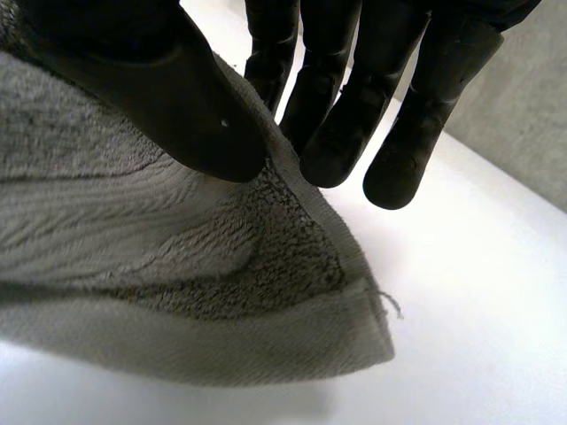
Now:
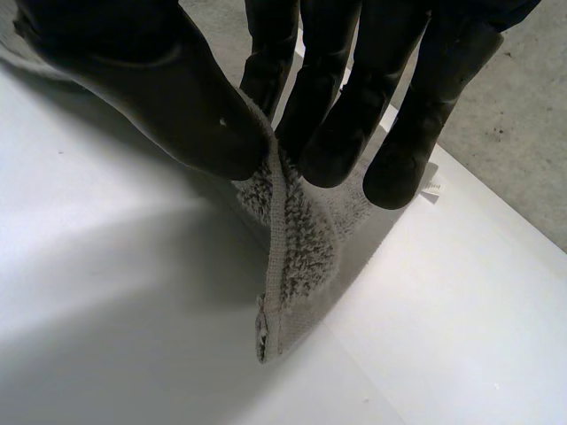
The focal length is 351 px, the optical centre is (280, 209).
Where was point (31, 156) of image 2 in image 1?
out of view
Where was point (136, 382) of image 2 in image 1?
out of view
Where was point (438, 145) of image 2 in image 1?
[519, 183]
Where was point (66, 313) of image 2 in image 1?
out of view
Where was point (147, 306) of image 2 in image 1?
out of view
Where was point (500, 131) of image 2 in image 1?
out of view
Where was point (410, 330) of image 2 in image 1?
out of view
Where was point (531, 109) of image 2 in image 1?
out of view
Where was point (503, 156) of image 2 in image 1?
out of view
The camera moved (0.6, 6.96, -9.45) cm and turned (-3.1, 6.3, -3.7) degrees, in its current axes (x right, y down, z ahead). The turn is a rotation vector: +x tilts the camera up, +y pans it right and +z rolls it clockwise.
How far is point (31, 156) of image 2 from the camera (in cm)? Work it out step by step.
Match in image 1: out of view, so can't triangulate
Depth by eye ≈ 13.9 cm
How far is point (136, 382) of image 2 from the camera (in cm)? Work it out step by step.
Match in image 1: out of view, so can't triangulate
Depth by eye ≈ 10.4 cm
